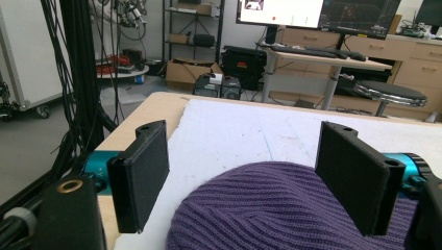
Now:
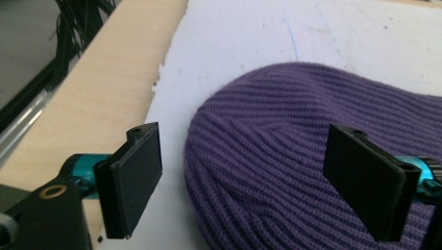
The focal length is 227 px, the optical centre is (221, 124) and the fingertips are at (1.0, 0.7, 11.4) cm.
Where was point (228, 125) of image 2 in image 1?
[209, 213]
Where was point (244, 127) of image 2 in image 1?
[223, 215]
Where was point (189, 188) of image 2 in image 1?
out of view
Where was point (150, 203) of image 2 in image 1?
out of view
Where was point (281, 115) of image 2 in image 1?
[257, 204]
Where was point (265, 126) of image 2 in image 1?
[242, 214]
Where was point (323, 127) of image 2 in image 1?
[295, 214]
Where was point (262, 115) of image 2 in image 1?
[239, 204]
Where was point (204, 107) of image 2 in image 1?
[188, 199]
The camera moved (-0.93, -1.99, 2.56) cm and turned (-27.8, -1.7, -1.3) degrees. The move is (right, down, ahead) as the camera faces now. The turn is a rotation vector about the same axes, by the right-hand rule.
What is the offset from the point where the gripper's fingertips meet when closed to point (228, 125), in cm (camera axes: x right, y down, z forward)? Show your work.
Match in image 1: (209, 213)
Lens distortion: small
Corrected for the turn = (209, 213) rotated by (27.8, 1.7, 1.3) degrees = (216, 98)
Parallax in y = 98 - 125 = -27 px
Pixels from centre = 98 - 124 = -26 px
Depth = (focal length × move down - pixels from centre × move ahead) / parallax = (227 × (-1.99) - (-26) × 2.56) / (-27) = (-451.73 - (-66.56)) / (-27) = -385.17 / (-27) = 14.3 cm
Right of the camera = (x - centre x) × depth / focal length = (228 - 221) × 14.3 / 227 = 0.4 cm
Down from the camera = (y - centre y) × depth / focal length = (125 - 124) × 14.3 / 227 = 0.1 cm
From the fingertips = (right, down, depth) - fingertips = (0.4, 0.1, 14.3) - (1.0, 0.7, 11.4) = (-0.6, -0.6, 2.9) cm
Would the fingertips close on that exact spot? no
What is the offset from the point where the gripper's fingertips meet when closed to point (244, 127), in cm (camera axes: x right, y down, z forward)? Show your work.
Match in image 1: (223, 215)
Lens distortion: small
Corrected for the turn = (223, 215) rotated by (27.8, 1.7, 1.3) degrees = (229, 100)
Parallax in y = 100 - 127 = -27 px
Pixels from centre = 100 - 124 = -24 px
Depth = (focal length × move down - pixels from centre × move ahead) / parallax = (227 × (-1.99) - (-24) × 2.56) / (-27) = (-451.73 - (-61.44)) / (-27) = -390.29 / (-27) = 14.5 cm
Right of the camera = (x - centre x) × depth / focal length = (244 - 221) × 14.5 / 227 = 1.5 cm
Down from the camera = (y - centre y) × depth / focal length = (127 - 124) × 14.5 / 227 = 0.2 cm
From the fingertips = (right, down, depth) - fingertips = (1.5, 0.2, 14.5) - (1.0, 0.7, 11.4) = (0.5, -0.5, 3.1) cm
Would the fingertips close on that exact spot? no
